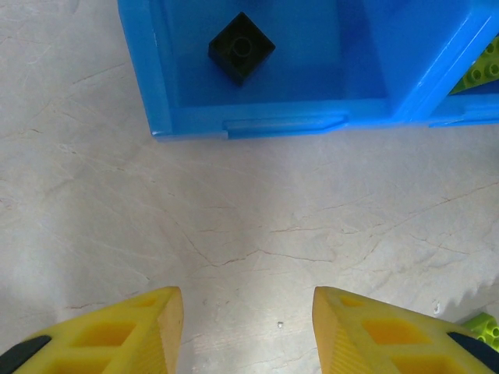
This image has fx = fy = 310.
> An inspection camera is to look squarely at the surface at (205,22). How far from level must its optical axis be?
approximately 89°
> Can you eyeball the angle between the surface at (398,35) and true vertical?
approximately 3°
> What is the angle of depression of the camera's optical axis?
approximately 80°
